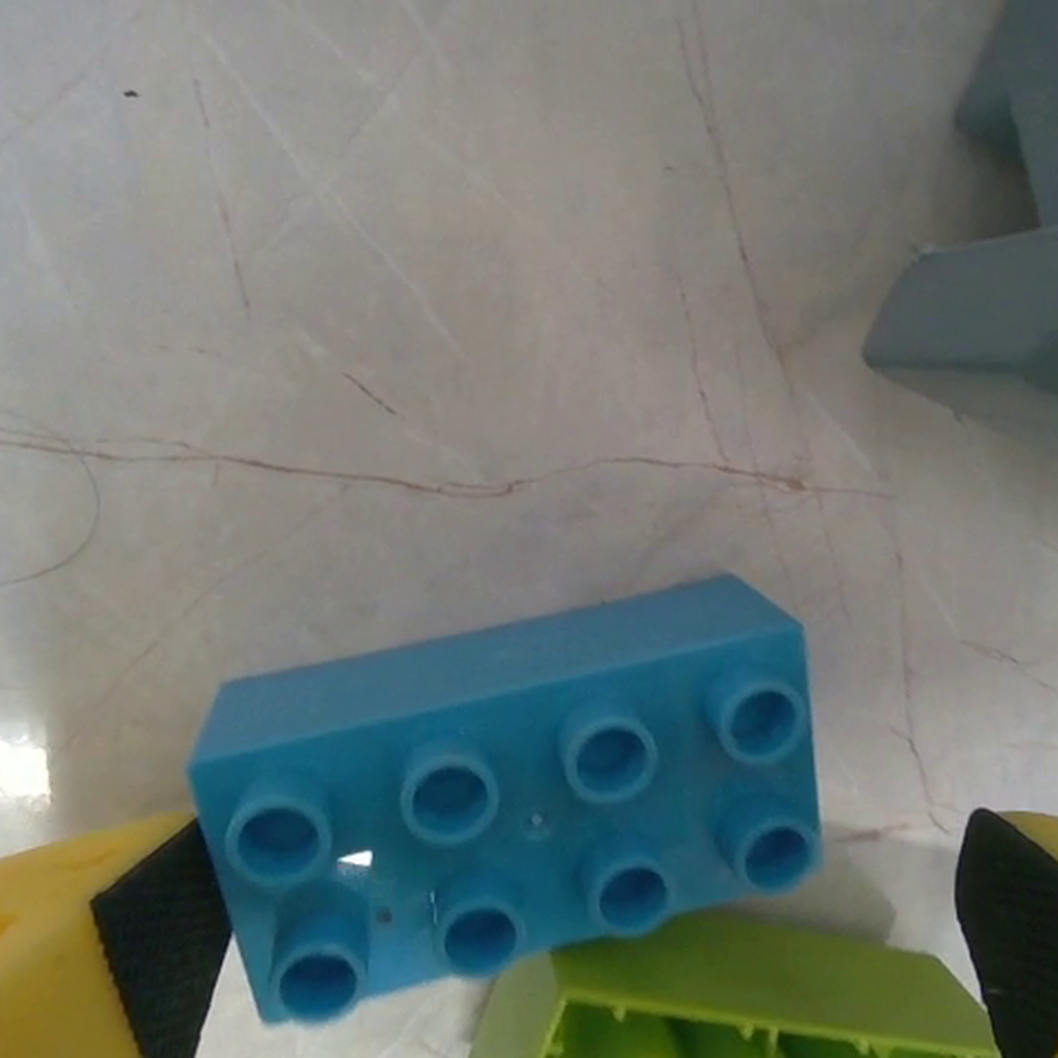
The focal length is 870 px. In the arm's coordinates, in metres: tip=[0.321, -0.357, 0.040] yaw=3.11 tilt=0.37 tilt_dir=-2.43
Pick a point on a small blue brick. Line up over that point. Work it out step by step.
Small blue brick: pixel (472, 803)
Going straight down, the gripper lands at: (596, 859)
Error right in the image ≈ -0.012 m
Error up in the image ≈ 0.009 m
Image right, in the arm's axes = (cos(yaw), sin(yaw)) = (cos(3.11), sin(3.11)) = (-1.000, 0.032)
Image up, in the arm's axes = (-sin(yaw), cos(yaw)) = (-0.032, -1.000)
Move = error right × image right + error up × image up = -0.012 × (-1.000, 0.032) + 0.009 × (-0.032, -1.000) = (0.012, -0.009) m
New position = tip + move = (0.321, -0.357) + (0.012, -0.009) = (0.333, -0.366) m
Distance to move = √(0.012² + (-0.009)²) = 0.015 m
Lined up already (within 0.02 m)? 0.015 < 0.02, so yes
